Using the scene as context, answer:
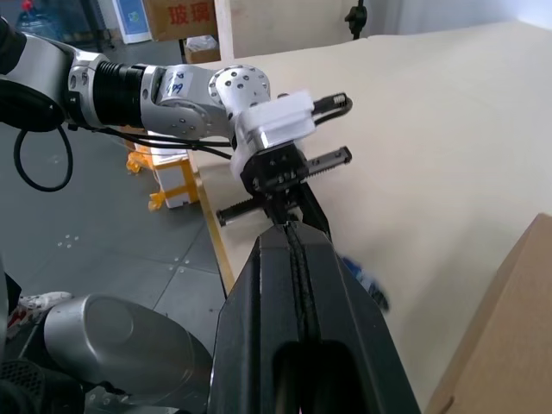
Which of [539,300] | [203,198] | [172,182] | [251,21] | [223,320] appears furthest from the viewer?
[172,182]

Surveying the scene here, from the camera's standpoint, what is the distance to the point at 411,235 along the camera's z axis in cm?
28.8

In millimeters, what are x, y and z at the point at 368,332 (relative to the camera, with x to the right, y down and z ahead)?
(18, 23, 60)

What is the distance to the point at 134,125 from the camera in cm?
31.8

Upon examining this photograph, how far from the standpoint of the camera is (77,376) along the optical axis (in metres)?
0.314

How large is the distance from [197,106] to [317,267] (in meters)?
0.256

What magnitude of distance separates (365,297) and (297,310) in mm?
15

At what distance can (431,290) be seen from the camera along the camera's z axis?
0.248 metres

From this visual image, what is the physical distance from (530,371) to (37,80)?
1.201 ft

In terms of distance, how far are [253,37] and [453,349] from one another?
0.909 metres

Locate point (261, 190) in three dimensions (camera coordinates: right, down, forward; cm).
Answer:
(-0.5, -1.1, 26.6)

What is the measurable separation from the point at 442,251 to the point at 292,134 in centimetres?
15.5

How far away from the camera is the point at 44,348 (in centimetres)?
30.6

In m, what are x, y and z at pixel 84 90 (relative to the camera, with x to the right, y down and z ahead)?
(-0.158, -0.097, 0.292)

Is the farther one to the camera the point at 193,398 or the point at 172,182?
the point at 172,182

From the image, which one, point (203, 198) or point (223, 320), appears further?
point (203, 198)

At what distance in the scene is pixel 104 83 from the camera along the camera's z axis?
11.59 inches

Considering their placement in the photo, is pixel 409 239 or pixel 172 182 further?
pixel 172 182

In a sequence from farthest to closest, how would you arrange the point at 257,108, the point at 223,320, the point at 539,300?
the point at 257,108 > the point at 539,300 > the point at 223,320

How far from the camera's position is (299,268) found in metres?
0.069

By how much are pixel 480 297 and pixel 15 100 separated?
15.08 inches

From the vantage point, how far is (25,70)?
26.8 cm

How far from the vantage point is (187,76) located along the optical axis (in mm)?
298
